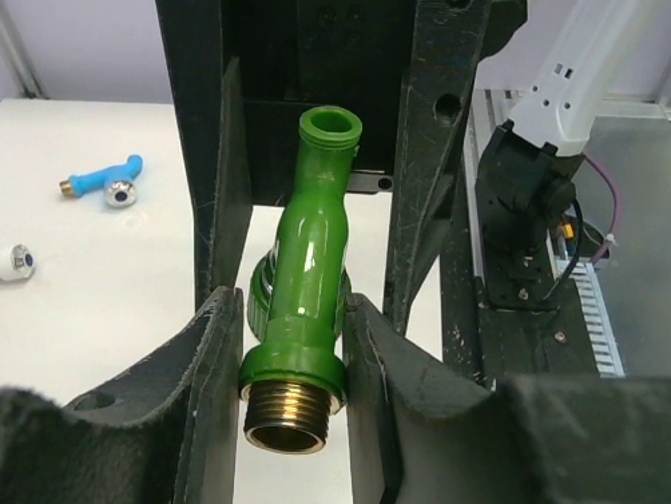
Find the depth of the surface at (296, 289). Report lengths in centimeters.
13.6 centimeters
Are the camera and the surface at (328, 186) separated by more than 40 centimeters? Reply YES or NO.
NO
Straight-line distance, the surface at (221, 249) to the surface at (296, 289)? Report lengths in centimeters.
4.5 centimeters
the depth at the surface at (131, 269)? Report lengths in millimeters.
583 millimeters
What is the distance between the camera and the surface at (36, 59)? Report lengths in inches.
33.0 inches
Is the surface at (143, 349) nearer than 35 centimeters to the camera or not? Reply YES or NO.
NO
